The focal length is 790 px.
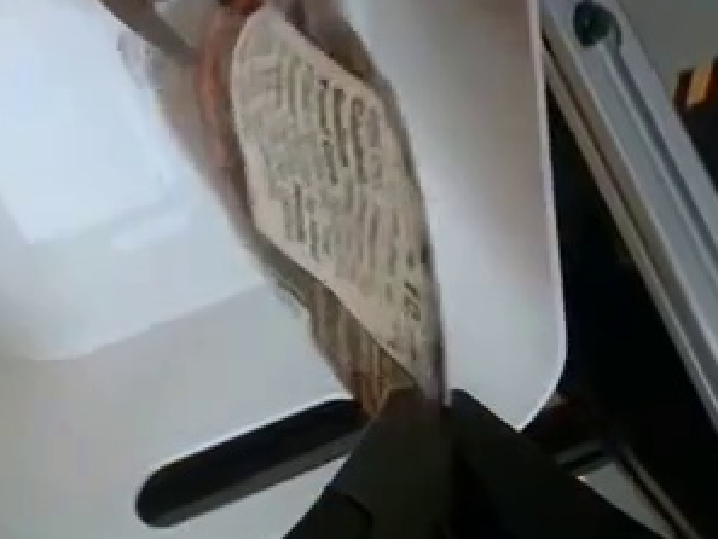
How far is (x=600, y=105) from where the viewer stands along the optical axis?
0.648 ft

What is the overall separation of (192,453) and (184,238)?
0.189 ft

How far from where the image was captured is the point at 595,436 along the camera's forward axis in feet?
0.787

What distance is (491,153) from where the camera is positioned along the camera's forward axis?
15.7 centimetres

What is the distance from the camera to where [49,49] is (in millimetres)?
175

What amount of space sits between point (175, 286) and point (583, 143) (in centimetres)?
11.7

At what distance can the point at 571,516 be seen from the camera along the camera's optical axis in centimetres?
6.9

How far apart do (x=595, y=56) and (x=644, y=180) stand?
3.3 centimetres

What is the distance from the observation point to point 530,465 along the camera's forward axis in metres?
0.080

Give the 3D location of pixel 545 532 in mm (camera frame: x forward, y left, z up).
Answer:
(66, -16, -22)

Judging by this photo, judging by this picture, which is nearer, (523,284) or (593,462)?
(523,284)

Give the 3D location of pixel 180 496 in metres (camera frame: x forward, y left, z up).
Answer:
(0.181, 0.042, -0.053)

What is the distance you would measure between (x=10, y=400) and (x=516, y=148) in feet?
0.474

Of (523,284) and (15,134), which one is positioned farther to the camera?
(15,134)

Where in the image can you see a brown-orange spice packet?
[325, 175]

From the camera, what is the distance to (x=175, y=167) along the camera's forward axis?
19.9 cm

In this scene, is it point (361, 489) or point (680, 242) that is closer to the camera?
point (361, 489)

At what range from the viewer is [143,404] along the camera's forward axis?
7.94 inches
